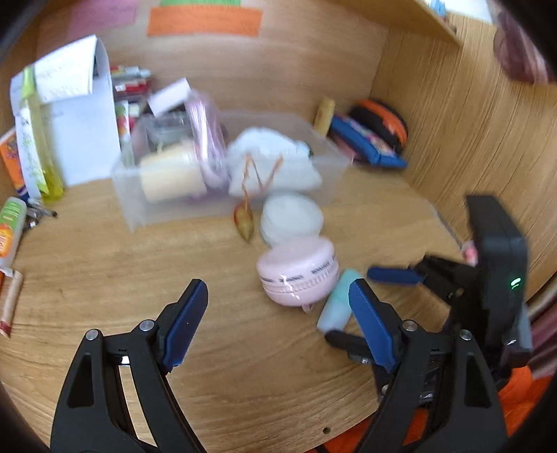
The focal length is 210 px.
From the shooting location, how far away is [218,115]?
11.21 inches

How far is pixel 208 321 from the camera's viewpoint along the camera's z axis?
153 mm

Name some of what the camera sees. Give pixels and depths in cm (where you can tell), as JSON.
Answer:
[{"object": "clear bin", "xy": [134, 209]}, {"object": "white round box", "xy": [291, 218], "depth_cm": 21.6}, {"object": "pink round case", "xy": [298, 275], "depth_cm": 14.4}]

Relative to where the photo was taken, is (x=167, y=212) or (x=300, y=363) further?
(x=167, y=212)

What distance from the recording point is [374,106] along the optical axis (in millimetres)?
388

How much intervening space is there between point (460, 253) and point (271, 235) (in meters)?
0.35

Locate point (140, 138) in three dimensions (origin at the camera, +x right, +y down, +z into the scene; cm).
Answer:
(-18.3, -11.6, 22.1)

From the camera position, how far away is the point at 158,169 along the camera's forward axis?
15.9 centimetres

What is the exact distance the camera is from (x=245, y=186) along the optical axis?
0.707ft

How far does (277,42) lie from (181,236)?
398 millimetres

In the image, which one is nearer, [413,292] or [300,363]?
[300,363]

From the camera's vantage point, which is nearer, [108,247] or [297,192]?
[108,247]

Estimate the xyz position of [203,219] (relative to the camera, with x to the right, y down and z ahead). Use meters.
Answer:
(-0.084, -0.008, 0.229)

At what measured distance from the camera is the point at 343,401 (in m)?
0.12

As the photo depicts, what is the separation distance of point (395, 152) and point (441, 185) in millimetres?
123

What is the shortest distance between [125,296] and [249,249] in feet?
0.43

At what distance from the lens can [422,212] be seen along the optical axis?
1.143 ft

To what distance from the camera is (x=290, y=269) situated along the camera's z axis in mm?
145
